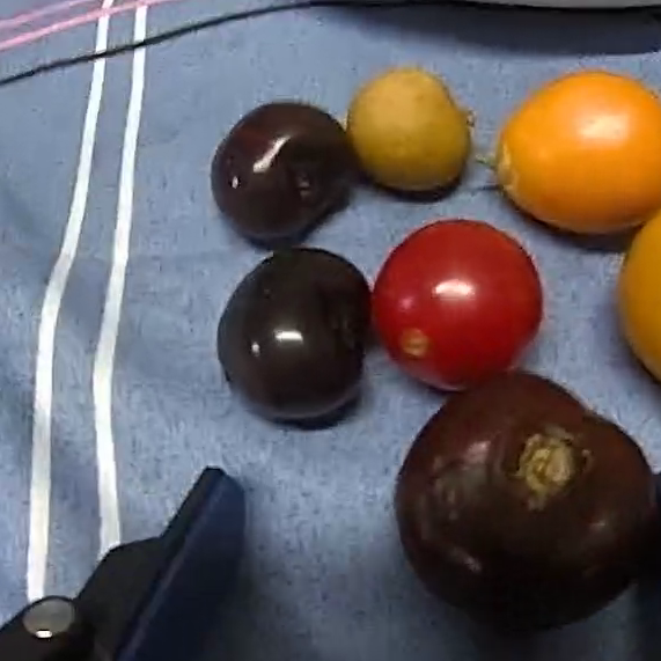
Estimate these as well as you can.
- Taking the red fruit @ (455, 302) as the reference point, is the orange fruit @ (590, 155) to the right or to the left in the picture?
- right
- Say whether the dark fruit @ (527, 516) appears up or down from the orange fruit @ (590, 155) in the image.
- down
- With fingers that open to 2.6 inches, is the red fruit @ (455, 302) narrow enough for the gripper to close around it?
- yes
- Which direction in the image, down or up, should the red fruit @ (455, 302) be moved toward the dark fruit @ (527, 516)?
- down
